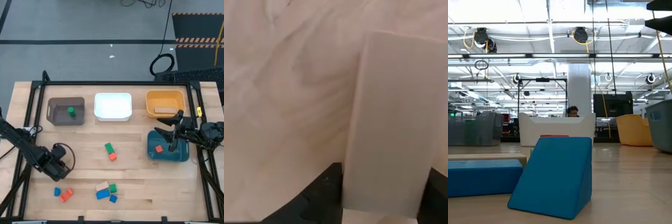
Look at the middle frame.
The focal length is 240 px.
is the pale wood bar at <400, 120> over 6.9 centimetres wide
No.
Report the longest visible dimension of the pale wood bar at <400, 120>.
6.3 centimetres.
